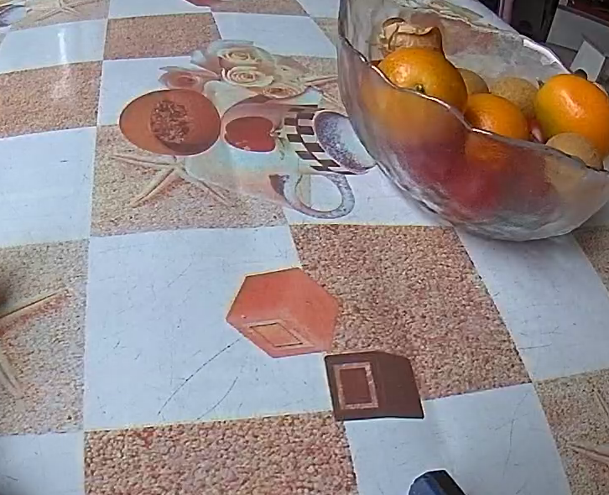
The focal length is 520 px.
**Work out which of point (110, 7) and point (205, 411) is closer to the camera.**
Point (205, 411).

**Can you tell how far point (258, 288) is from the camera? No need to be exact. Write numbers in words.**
Fifteen centimetres.

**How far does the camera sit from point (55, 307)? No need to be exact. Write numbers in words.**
Thirteen centimetres.

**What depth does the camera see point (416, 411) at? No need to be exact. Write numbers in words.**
Thirteen centimetres.

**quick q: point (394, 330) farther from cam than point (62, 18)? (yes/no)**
No.

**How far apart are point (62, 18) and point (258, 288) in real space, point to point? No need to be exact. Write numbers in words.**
Twenty-five centimetres.

